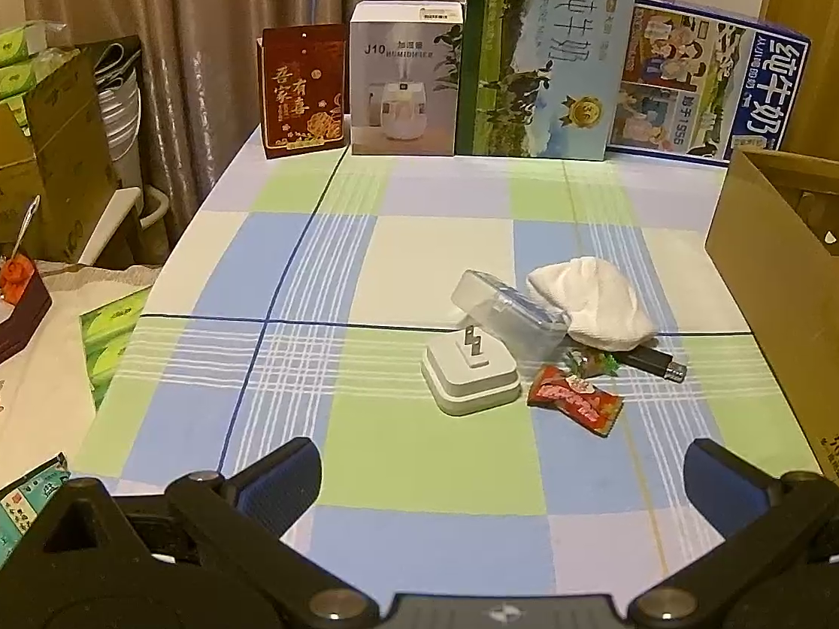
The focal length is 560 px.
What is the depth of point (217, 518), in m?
0.079
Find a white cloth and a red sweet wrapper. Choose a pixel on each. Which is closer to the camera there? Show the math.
White cloth: pixel (607, 316), depth ≈ 45.1 cm
Red sweet wrapper: pixel (595, 408), depth ≈ 40.9 cm
Comparison: 40.9 < 45.1
Answer: red sweet wrapper
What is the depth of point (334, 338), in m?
0.449
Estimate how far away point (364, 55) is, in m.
0.607
